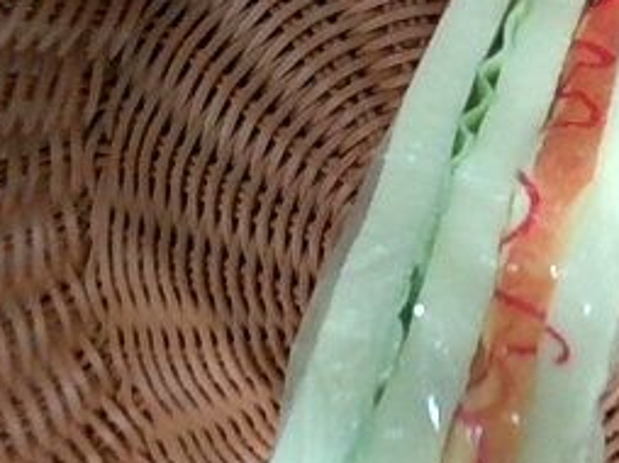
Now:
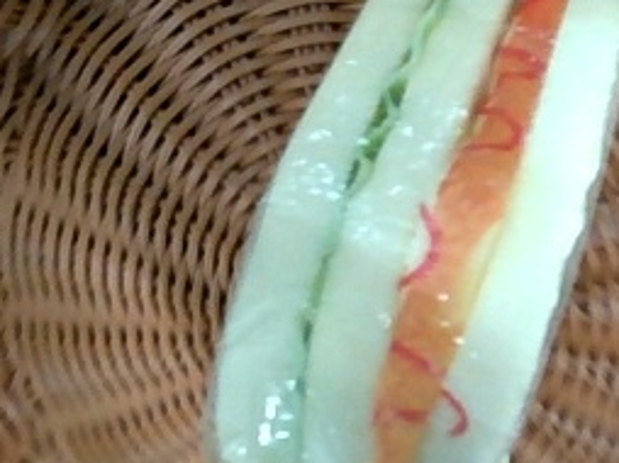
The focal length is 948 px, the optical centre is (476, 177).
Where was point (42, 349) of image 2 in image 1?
[147, 355]
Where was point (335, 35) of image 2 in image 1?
[429, 7]
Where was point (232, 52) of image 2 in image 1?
[323, 34]
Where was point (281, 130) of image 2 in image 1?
[380, 110]
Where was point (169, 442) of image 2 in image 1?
hidden
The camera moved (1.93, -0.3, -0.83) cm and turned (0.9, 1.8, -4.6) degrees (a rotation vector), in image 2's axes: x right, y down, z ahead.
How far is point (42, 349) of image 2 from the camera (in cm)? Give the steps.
In image 1: (147, 355)
Lens distortion: small
With the camera's turn undone = (147, 355) rotated by (-0.9, -1.8, 4.6) degrees = (98, 344)
Parallax in x = 98 - 42 = 56 px
Pixels from centre = 98 - 476 = -378 px
Depth = (focal length · move right - pixels from centre · move ahead) / parallax = (948 · 1.93 - (-378) · (-0.83)) / 56 = (1829.64 - 313.74) / 56 = 1515.9 / 56 = 27.1 cm
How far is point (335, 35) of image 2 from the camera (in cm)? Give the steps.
In image 1: (429, 7)
Lens distortion: small
With the camera's turn undone = (429, 7) rotated by (-0.9, -1.8, 4.6) degrees = (412, 18)
Parallax in x = 412 - 335 = 77 px
Pixels from centre = 412 - 476 = -64 px
Depth = (focal length · move right - pixels from centre · move ahead) / parallax = (948 · 1.93 - (-64) · (-0.83)) / 77 = (1829.64 - 53.12) / 77 = 1776.52 / 77 = 23.1 cm
